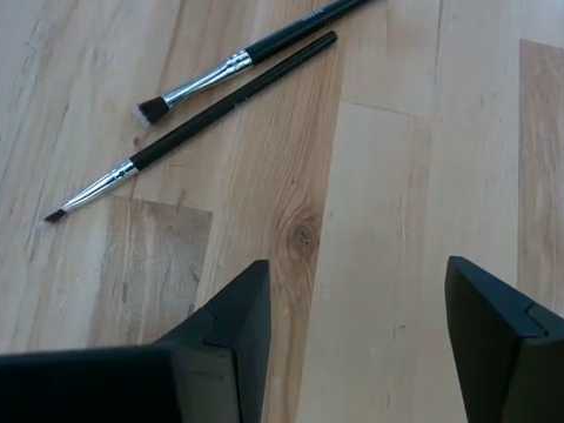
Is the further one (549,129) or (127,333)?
(549,129)

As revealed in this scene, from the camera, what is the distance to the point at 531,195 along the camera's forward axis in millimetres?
164

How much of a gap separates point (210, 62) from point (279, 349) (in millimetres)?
123

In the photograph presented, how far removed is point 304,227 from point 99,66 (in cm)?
10.9

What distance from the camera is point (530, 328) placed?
0.06 meters

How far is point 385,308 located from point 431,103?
0.10 metres

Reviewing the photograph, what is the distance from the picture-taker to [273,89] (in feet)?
0.55

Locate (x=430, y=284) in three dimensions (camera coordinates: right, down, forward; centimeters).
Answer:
(6.2, 3.0, 15.2)

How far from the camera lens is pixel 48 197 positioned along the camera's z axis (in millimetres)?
152

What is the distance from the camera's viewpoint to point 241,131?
6.39 inches

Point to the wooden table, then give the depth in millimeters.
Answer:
[464,152], 167 millimeters

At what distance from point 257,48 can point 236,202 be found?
0.07m

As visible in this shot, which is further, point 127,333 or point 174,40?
point 174,40

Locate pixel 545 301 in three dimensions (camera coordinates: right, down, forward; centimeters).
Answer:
(11.4, 3.9, 15.3)

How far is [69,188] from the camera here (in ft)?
0.50

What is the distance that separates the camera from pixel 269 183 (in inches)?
6.22

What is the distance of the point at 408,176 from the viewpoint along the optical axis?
6.39 inches
